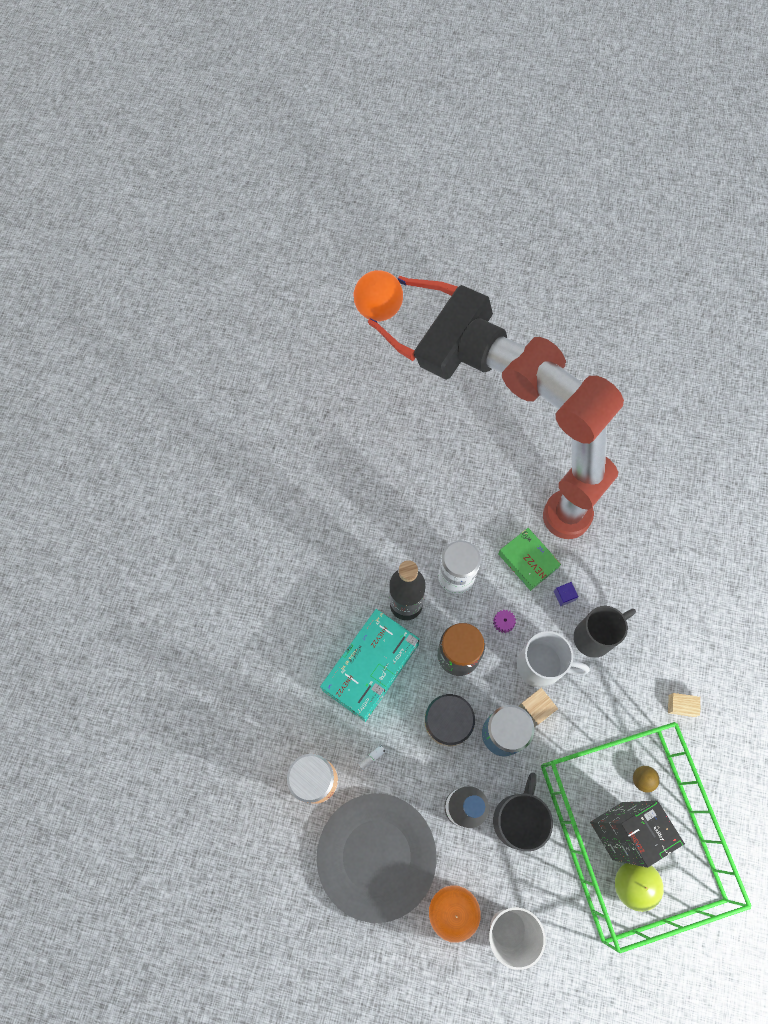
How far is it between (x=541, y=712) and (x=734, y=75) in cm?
153.4

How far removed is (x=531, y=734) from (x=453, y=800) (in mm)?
168

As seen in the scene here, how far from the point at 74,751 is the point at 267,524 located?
516mm

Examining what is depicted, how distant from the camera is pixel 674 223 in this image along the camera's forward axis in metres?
1.799

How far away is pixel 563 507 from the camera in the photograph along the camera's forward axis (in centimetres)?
149.3

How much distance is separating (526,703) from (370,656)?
0.901 feet

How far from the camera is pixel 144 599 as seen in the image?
1535 mm

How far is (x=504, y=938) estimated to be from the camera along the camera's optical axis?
133.8 cm

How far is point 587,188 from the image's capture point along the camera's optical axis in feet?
6.012

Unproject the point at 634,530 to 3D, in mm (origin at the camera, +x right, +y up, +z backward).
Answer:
(466, -34, -1569)

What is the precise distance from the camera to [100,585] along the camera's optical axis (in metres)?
1.545

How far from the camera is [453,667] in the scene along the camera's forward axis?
140.9 centimetres

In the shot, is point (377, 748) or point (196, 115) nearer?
point (377, 748)

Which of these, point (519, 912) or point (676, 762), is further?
point (676, 762)

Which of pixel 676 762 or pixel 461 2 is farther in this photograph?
pixel 461 2

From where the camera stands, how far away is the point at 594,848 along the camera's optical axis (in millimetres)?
1385

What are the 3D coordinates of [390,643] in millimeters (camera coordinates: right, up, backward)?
(11, -224, -1439)
